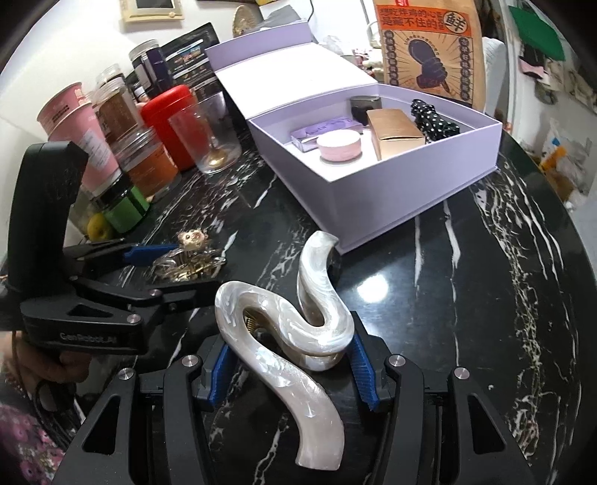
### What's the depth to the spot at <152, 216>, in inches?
About 11.6 in.

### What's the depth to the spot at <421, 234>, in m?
About 0.151 m.

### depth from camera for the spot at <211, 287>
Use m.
About 0.141 m.

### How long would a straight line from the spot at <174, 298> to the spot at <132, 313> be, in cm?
About 3.3 cm.

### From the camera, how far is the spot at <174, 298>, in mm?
About 119 mm.

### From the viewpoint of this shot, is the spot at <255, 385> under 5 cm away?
No.

